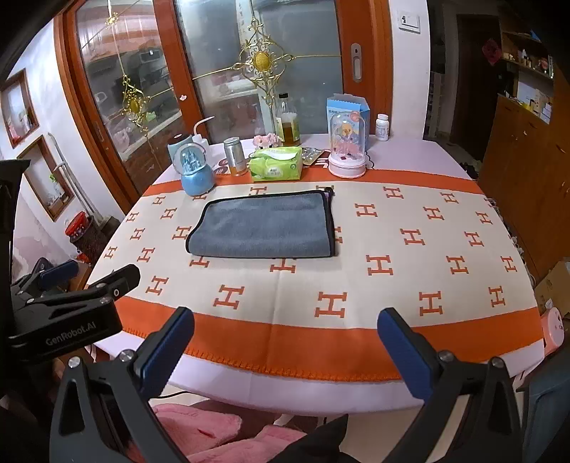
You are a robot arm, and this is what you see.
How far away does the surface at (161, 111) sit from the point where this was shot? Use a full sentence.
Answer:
Relative to the camera, the surface at (161, 111) sits at a depth of 81.3 cm.
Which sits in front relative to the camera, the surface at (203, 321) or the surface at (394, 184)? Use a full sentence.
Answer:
Looking at the surface at (203, 321) and the surface at (394, 184), what sits nearer the lens is the surface at (203, 321).
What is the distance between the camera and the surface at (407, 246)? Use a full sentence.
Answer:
In camera coordinates, the surface at (407, 246) has a depth of 38.3 cm.
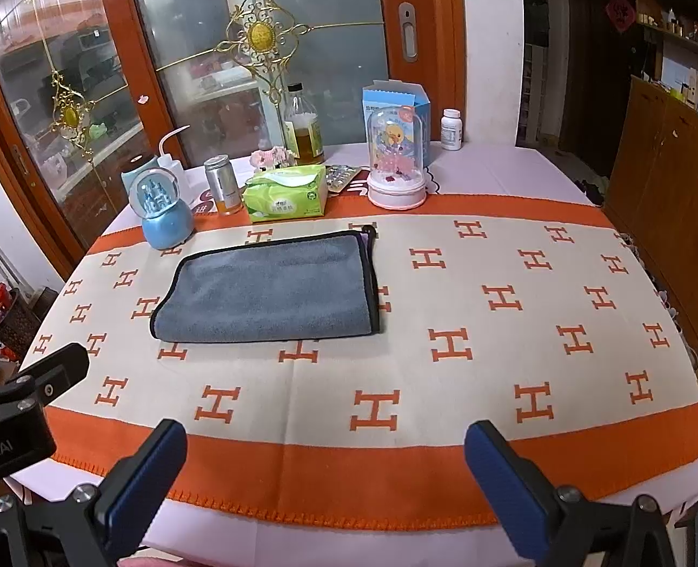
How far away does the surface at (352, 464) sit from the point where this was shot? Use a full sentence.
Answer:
Relative to the camera, the surface at (352, 464) sits at a depth of 27.6 cm.
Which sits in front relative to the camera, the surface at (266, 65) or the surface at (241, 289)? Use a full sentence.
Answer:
Looking at the surface at (266, 65) and the surface at (241, 289), what sits nearer the lens is the surface at (241, 289).
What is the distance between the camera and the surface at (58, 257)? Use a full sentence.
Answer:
In camera coordinates, the surface at (58, 257) has a depth of 104.5 cm.
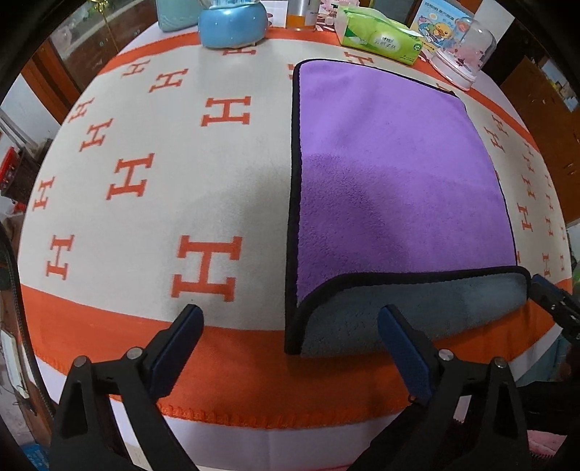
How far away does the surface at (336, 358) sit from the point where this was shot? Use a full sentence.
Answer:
Relative to the camera, the surface at (336, 358) sits at a depth of 13.9 cm.
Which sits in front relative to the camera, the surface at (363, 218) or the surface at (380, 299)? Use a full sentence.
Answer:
Looking at the surface at (363, 218) and the surface at (380, 299), what sits nearer the lens is the surface at (380, 299).
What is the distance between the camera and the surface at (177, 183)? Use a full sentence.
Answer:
In camera coordinates, the surface at (177, 183) has a depth of 16.0 cm.
